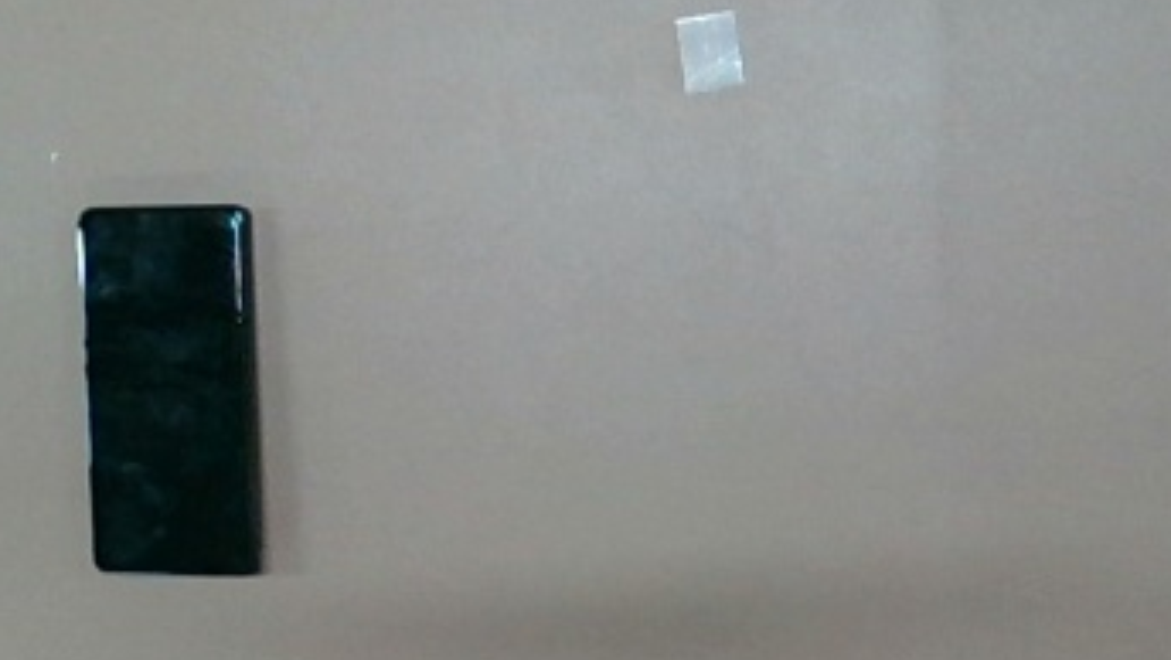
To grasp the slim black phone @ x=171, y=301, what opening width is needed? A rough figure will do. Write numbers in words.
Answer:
seven centimetres
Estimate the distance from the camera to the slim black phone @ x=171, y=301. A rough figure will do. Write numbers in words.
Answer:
fifty-five centimetres
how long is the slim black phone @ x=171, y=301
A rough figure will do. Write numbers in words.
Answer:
fifteen centimetres
